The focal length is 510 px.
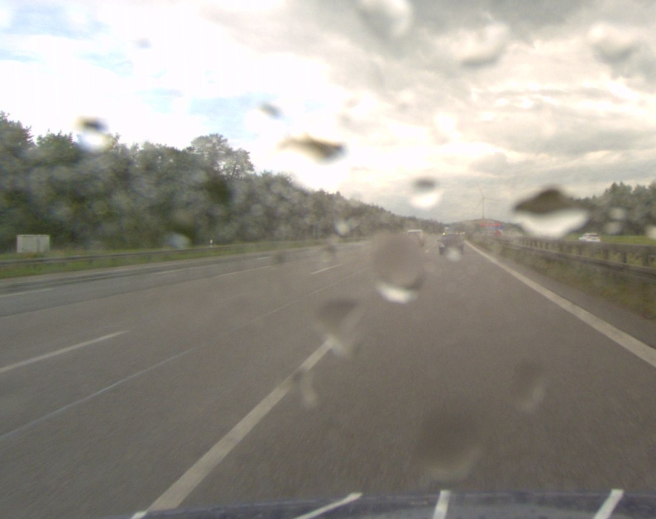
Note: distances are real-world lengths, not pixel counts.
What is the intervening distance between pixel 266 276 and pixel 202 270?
6.40m

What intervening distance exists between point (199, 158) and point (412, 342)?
70.4 meters

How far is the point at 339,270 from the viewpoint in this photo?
76.2ft

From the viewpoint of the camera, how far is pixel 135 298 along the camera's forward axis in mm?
16014

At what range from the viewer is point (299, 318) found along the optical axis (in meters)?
10.5

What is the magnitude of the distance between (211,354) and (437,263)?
58.7 feet

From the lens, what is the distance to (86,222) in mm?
49117

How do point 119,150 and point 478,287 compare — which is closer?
point 478,287

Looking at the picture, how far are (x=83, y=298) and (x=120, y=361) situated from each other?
969 centimetres

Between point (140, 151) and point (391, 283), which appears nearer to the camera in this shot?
point (391, 283)

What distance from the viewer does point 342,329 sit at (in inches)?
355

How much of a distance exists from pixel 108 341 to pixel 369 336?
4.36 m

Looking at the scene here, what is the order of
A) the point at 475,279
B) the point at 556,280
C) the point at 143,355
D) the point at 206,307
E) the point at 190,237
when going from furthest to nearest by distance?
the point at 190,237 > the point at 475,279 > the point at 556,280 > the point at 206,307 > the point at 143,355

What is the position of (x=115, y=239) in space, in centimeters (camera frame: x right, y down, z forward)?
(-1891, -203, 5423)

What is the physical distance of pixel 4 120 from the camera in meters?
49.6

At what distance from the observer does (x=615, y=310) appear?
883cm

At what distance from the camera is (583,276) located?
1277cm

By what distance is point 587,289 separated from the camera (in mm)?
11300

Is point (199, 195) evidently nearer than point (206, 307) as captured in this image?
No

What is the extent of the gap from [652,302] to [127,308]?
11813 millimetres

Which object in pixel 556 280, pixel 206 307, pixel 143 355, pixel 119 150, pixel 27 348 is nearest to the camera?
pixel 143 355

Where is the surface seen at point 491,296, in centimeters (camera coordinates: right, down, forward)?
(410, 92, 1199)

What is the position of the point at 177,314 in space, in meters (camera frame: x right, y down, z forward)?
(-3.07, 1.17, 12.35)
